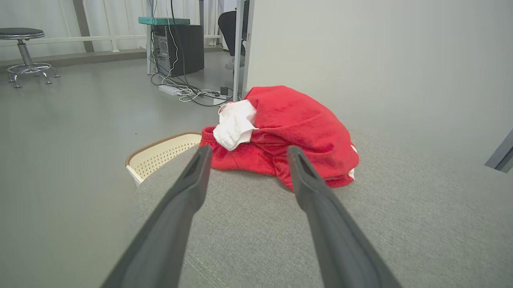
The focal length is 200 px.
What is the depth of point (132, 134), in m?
1.04
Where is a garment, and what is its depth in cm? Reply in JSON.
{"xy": [288, 128], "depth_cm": 24.7}
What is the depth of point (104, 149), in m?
0.93
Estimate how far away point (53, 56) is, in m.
1.86
